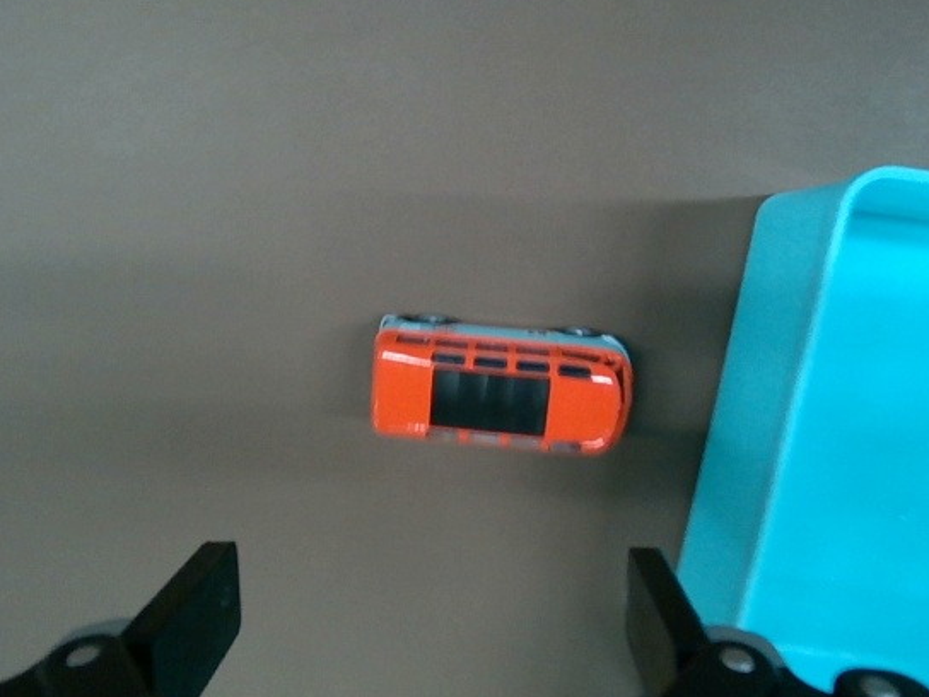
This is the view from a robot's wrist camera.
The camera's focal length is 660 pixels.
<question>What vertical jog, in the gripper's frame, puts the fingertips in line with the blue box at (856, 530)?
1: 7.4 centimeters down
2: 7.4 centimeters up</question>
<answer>1</answer>
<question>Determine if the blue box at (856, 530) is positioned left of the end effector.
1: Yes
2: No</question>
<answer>2</answer>
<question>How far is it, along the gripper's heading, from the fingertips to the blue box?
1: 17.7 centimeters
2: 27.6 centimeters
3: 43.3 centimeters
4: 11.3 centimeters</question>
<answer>1</answer>
